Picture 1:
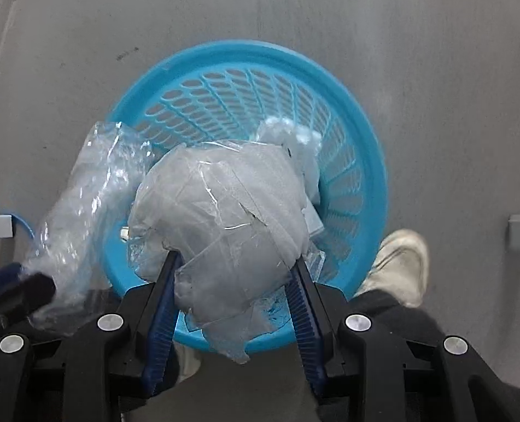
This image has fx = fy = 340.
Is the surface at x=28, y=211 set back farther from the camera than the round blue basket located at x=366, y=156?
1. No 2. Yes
2. Yes
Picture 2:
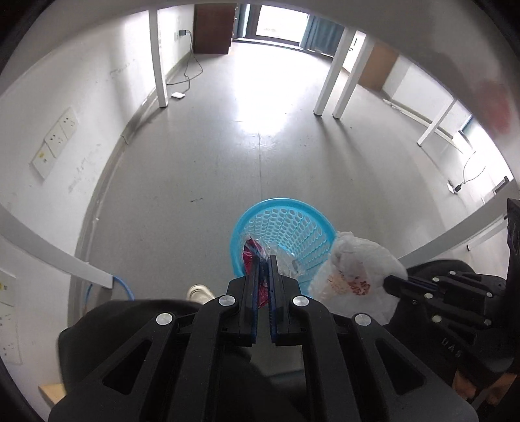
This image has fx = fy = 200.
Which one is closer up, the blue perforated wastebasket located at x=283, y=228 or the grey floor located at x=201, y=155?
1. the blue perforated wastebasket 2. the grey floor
1. the blue perforated wastebasket
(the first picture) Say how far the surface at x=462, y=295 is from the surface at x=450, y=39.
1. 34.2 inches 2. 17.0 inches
2. 17.0 inches
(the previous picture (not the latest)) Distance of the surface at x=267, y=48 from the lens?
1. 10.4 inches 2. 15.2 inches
1. 10.4 inches
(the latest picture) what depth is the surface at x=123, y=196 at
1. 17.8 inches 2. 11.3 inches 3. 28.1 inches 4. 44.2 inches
3. 28.1 inches
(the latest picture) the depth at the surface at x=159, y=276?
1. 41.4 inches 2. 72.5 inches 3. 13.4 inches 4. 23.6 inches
4. 23.6 inches
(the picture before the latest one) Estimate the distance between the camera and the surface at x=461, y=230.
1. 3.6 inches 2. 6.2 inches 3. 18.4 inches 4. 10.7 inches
3. 18.4 inches
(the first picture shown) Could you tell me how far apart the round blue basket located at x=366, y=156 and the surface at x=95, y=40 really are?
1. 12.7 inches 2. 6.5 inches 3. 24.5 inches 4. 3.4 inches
3. 24.5 inches
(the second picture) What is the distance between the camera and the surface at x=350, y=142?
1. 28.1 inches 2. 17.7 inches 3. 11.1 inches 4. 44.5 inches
4. 44.5 inches
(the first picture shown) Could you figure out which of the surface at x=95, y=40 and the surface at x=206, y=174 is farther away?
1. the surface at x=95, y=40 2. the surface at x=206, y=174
1. the surface at x=95, y=40
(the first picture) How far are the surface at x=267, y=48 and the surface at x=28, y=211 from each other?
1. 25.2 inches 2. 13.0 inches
1. 25.2 inches
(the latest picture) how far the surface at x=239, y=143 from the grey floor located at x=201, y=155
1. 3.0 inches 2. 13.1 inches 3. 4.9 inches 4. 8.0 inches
4. 8.0 inches
